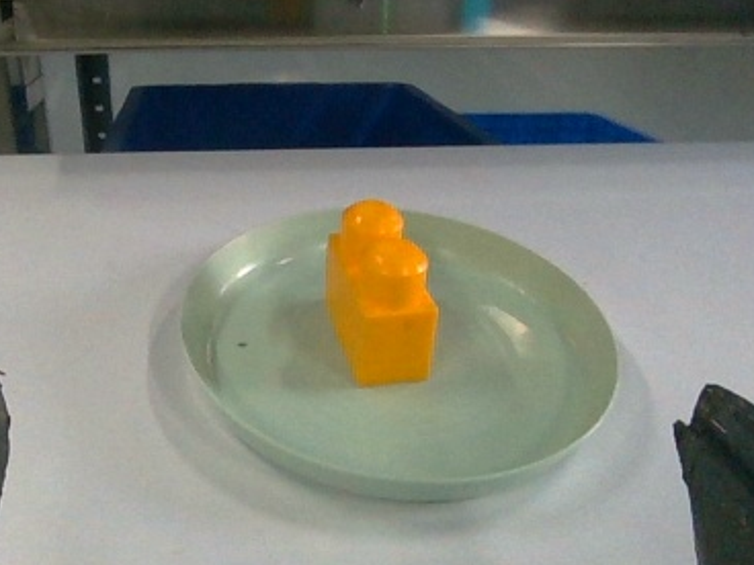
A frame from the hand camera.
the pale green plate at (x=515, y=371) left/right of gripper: right
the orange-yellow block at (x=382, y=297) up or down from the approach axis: down
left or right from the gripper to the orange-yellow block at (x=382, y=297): right
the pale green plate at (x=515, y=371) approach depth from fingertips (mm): 199
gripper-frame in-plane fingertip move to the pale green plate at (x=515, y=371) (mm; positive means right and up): [93, -152]
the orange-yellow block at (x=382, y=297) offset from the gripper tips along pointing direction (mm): 194
